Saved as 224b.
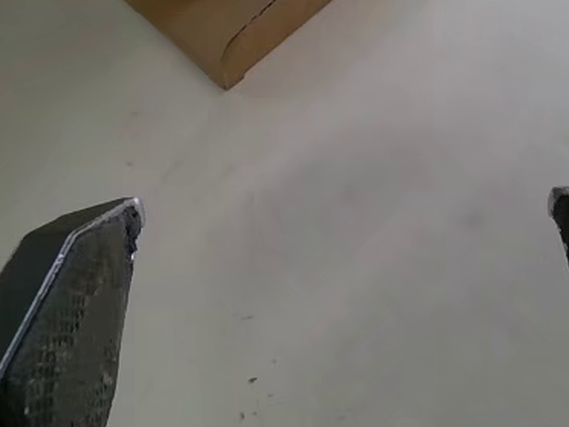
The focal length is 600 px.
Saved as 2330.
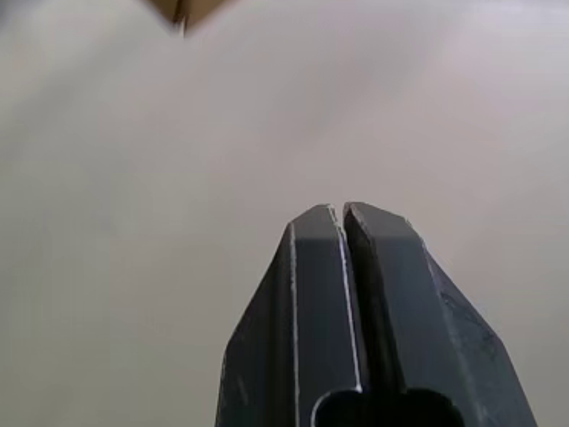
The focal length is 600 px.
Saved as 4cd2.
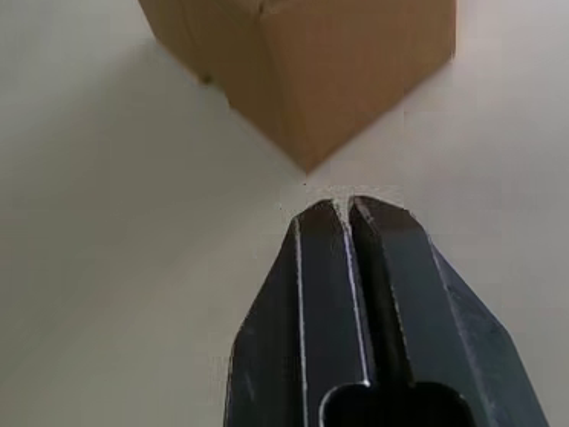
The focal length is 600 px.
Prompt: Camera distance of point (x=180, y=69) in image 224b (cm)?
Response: Around 20.2 cm.

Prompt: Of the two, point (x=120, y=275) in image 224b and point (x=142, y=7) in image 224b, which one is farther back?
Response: Point (x=142, y=7) in image 224b.

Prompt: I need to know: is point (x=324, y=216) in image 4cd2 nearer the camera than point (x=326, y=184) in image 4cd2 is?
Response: Yes.

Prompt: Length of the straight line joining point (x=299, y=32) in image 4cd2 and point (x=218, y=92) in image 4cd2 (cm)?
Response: Around 7.6 cm.

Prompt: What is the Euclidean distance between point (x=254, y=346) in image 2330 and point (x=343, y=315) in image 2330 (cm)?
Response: Around 1.1 cm.

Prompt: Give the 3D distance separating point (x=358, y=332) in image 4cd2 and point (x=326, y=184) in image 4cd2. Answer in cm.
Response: Around 14.2 cm.

